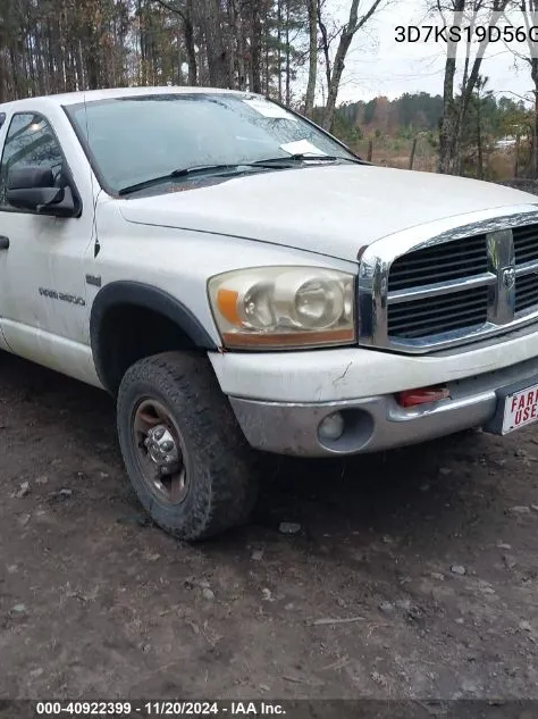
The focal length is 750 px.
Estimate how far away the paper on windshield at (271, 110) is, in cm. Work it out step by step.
Edges: (245, 99), (291, 119)
True size ≈ 30.3 cm
Apparent size = √((291 − 245)² + (119 − 99)²) = 50 px
Depth = focal length × true size ÷ apparent size = 750 × 30.3 ÷ 50 = 454.5 cm
